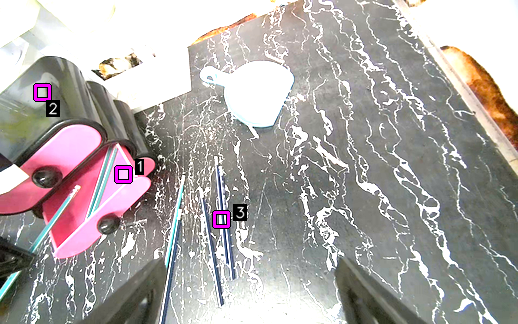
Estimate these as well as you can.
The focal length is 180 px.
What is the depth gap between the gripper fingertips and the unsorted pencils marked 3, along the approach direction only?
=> Around 18.7 centimetres to go.
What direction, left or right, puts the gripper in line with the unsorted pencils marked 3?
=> Easy: left.
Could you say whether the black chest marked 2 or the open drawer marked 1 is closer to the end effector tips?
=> The answer is the open drawer.
